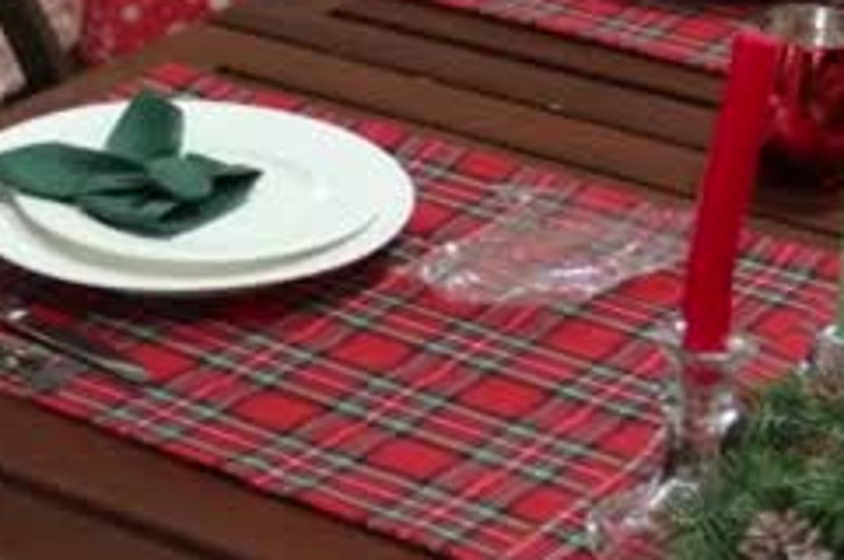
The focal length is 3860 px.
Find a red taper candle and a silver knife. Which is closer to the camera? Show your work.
Red taper candle: at (726, 190), depth: about 211.8 cm
Silver knife: at (26, 323), depth: about 250.0 cm
Comparison: 211.8 < 250.0
Answer: red taper candle
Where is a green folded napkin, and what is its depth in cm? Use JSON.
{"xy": [131, 173], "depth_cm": 262.8}
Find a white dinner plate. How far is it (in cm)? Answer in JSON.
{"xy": [190, 271], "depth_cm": 251.7}
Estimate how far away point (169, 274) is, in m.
2.52
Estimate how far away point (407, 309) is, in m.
2.53
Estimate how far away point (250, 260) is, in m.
2.52
